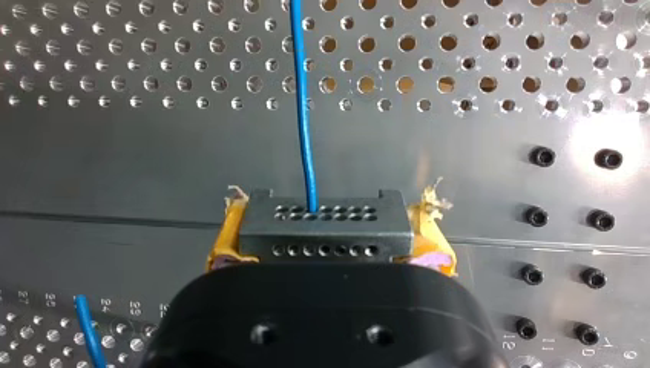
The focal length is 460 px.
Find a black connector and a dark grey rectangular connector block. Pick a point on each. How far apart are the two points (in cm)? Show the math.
Black connector: pixel (531, 272), depth ≈ 23.7 cm
Dark grey rectangular connector block: pixel (357, 230), depth ≈ 11.0 cm
Difference in the image plane ≈ 10.2 cm
Depth difference = 23.7 - 11.0 = 12.7 cm
Total distance = sqrt(difference in the image plane^2 + depth difference^2) = sqrt(10.2^2 + 12.7^2) = 16.3 cm
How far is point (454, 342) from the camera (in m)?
0.073
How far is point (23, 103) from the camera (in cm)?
27.7
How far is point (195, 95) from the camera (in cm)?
25.7
